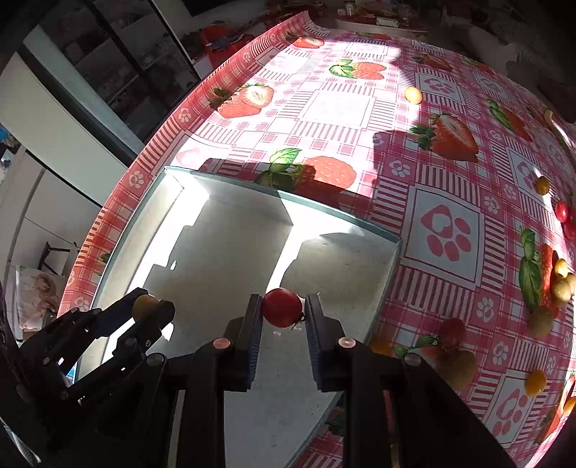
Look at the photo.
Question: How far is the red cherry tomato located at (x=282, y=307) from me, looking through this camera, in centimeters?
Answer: 11.5 centimeters

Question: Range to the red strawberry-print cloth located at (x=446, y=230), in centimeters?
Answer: 13.2 centimeters

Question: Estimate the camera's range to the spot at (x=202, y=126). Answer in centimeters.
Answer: 22.6 centimeters

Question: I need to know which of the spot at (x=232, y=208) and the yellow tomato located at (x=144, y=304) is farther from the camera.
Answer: the spot at (x=232, y=208)

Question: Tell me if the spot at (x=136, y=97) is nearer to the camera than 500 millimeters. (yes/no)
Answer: no

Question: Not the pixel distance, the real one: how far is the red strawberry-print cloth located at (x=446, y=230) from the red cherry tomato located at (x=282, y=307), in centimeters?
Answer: 13.1 centimeters

